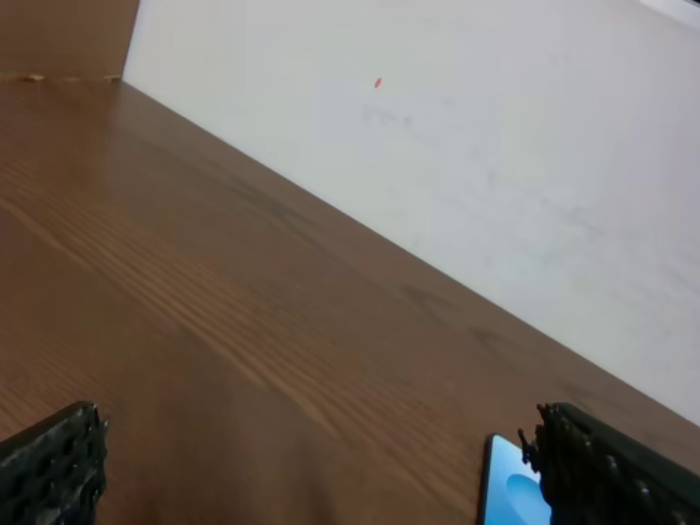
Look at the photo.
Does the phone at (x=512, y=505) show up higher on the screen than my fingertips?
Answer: no
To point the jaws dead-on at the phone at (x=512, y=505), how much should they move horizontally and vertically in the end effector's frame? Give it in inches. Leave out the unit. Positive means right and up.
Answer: [+5.4, -8.9]
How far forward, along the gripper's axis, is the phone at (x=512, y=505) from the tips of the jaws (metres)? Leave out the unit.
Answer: 0.151
